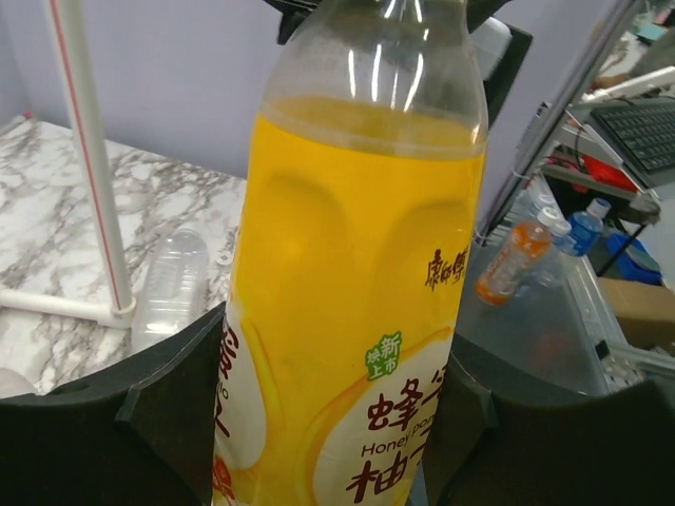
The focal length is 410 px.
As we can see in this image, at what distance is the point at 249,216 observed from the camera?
87mm

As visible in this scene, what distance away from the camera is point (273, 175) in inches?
3.16

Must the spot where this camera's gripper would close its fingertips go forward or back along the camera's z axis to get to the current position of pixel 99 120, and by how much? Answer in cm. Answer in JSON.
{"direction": "forward", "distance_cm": 22.4}

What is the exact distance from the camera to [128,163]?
0.844 m

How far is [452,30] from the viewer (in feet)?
0.271

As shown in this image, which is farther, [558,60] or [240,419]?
[558,60]

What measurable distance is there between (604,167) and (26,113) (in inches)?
65.96

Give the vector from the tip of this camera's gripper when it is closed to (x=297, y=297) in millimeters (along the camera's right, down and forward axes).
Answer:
(-2, -11, -67)

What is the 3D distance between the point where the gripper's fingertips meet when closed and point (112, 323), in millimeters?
527

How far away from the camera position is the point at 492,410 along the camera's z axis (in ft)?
0.214

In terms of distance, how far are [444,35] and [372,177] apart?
3.4cm

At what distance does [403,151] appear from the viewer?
7.5cm

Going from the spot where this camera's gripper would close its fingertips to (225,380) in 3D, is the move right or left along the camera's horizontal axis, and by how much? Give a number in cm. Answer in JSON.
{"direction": "left", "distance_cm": 2.1}

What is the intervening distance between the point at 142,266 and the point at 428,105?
2.254 ft

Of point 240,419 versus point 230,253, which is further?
point 230,253

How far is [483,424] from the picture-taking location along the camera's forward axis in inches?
2.67

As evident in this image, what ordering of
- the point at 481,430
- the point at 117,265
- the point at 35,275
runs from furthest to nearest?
the point at 35,275 → the point at 117,265 → the point at 481,430

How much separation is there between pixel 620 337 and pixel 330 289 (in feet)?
3.176

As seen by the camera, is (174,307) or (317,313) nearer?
(317,313)

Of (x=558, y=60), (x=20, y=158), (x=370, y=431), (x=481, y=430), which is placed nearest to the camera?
(x=481, y=430)

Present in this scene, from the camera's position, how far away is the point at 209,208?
0.811m

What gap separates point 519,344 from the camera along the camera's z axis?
0.758 m

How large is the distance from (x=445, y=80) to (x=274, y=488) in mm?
96

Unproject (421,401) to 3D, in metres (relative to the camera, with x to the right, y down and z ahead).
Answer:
(0.018, 0.032, 0.094)

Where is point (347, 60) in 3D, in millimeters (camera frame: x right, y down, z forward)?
(1, -37, 77)

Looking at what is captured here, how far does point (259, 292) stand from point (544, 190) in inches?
52.40

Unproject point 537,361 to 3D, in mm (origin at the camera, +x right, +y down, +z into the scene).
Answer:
(354, 186, 740)
